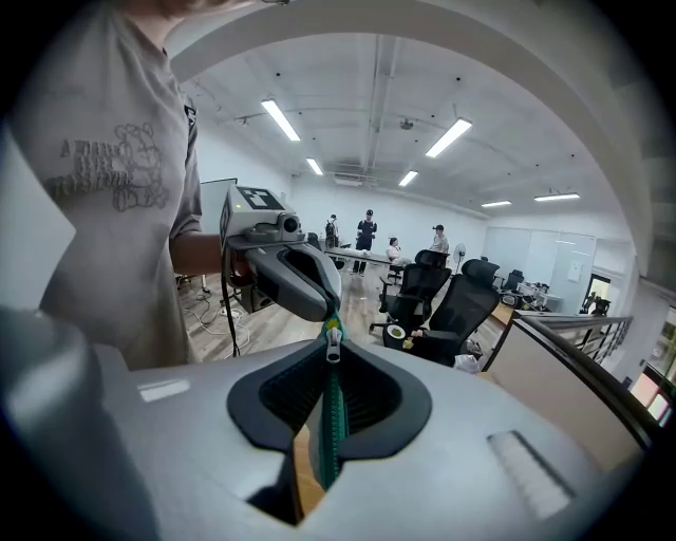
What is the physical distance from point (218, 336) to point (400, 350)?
6.314ft

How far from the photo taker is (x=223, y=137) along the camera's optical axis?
7.692ft

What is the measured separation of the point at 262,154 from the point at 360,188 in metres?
3.384

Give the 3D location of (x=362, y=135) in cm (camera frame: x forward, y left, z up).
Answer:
(302.7, -59.1, 292.6)

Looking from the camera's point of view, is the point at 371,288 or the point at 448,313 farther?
the point at 371,288

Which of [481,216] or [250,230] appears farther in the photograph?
[481,216]

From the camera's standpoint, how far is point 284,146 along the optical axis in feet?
12.352

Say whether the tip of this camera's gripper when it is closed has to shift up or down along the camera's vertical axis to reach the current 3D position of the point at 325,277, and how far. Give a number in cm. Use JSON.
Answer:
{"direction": "up", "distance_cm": 4.0}

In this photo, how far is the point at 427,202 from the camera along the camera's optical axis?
16.557ft

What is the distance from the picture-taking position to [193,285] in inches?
96.32

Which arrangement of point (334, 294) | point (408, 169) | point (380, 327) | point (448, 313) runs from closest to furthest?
1. point (334, 294)
2. point (448, 313)
3. point (380, 327)
4. point (408, 169)

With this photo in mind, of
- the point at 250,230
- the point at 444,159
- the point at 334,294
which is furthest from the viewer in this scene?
the point at 444,159

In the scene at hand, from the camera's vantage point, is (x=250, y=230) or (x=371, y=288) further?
(x=371, y=288)

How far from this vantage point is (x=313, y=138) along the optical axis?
349.4cm

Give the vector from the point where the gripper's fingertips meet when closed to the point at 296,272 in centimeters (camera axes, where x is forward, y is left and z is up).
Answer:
(4.0, 3.1, 4.6)

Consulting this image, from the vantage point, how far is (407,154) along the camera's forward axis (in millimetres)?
3741

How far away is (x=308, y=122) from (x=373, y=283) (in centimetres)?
403.7

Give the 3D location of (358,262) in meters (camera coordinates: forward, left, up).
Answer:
(3.958, -0.545, 0.050)

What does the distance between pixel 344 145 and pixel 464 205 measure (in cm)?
468.9

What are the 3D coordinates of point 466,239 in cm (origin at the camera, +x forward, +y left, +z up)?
(495.4, -482.0, 93.9)

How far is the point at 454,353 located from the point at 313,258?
1.265 meters

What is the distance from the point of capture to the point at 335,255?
2.912 metres

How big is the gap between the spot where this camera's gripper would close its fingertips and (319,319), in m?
0.020

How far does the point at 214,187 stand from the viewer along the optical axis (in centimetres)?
186.7

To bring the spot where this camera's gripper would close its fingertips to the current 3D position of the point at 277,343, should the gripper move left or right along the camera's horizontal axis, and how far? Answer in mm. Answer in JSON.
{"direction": "left", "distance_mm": 659}

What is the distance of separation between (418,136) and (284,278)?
438.4cm

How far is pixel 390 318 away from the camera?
2.107 meters
